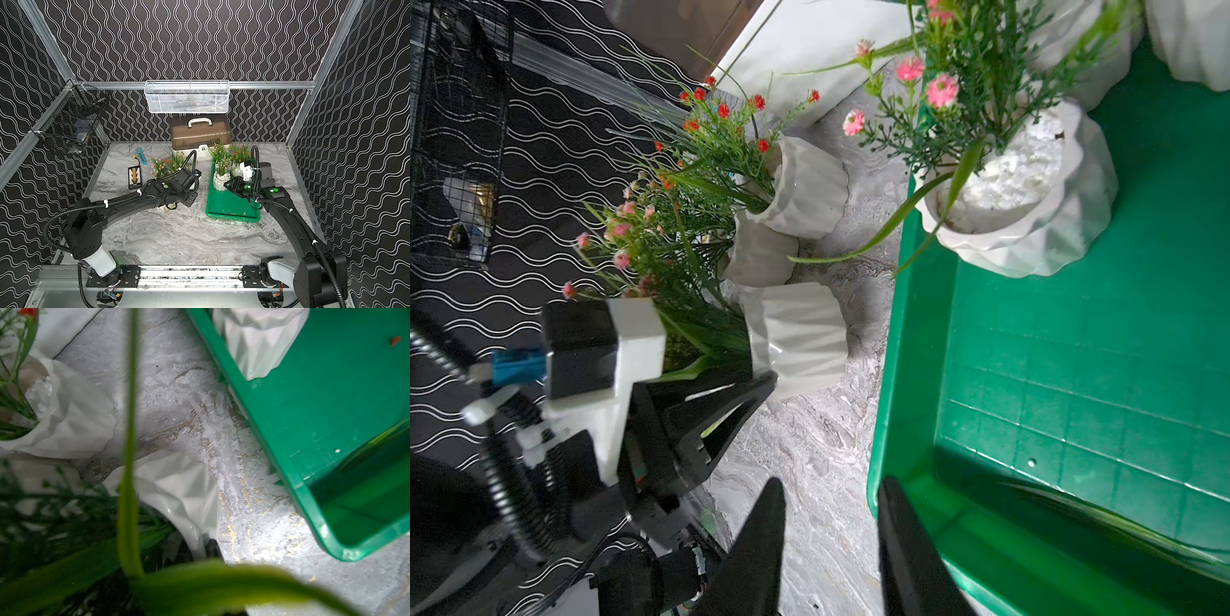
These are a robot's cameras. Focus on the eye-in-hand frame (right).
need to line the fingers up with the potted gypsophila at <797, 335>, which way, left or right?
Hmm, left.
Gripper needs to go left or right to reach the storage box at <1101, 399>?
Right, as far as I can tell.
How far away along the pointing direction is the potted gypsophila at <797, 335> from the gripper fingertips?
Still 0.168 metres.
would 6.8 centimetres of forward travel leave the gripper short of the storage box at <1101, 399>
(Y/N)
Y.
